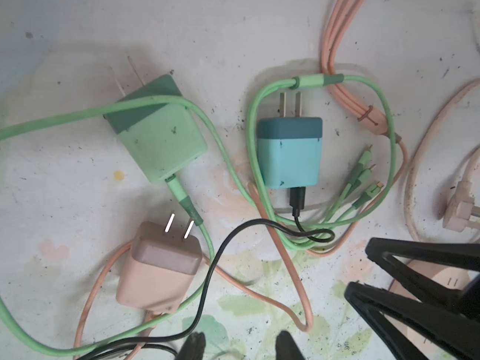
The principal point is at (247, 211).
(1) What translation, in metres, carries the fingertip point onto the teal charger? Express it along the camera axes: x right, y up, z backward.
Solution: (0.034, 0.093, -0.071)
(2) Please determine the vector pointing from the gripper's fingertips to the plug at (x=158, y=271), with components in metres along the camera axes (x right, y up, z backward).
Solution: (-0.049, 0.013, -0.058)
